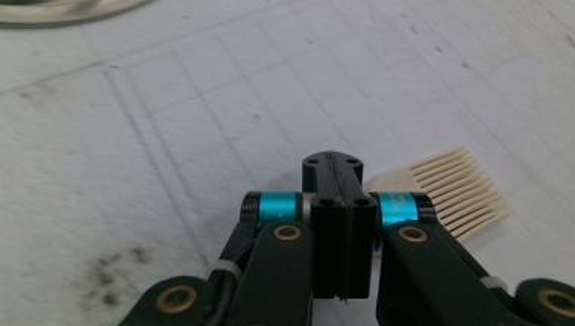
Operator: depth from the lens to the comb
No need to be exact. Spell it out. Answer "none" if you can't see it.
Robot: Five inches.
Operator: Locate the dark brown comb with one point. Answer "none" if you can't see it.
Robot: none
